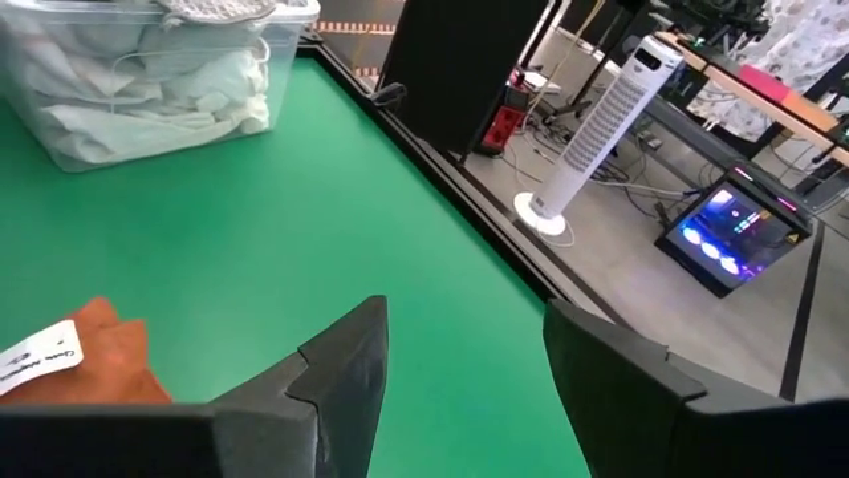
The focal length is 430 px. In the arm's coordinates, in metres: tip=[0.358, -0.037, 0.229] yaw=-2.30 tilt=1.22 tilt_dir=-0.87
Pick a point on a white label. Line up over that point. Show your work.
White label: pixel (40, 351)
Spot straight below the gripper: below the image
Error right in the image ≈ -0.171 m
Error up in the image ≈ 0.063 m
Image right, in the arm's axes = (cos(yaw), sin(yaw)) = (cos(-2.30), sin(-2.30)) = (-0.666, -0.746)
Image up, in the arm's axes = (-sin(yaw), cos(yaw)) = (0.746, -0.666)
Move = error right × image right + error up × image up = -0.171 × (-0.666, -0.746) + 0.063 × (0.746, -0.666) = (0.161, 0.086) m
Target = tip + move = (0.358, -0.037) + (0.161, 0.086) = (0.519, 0.049) m
Length of the move = √(0.161² + 0.086²) = 0.183 m
Lined up already (within 0.02 m)? 0.183 ≥ 0.02, so no
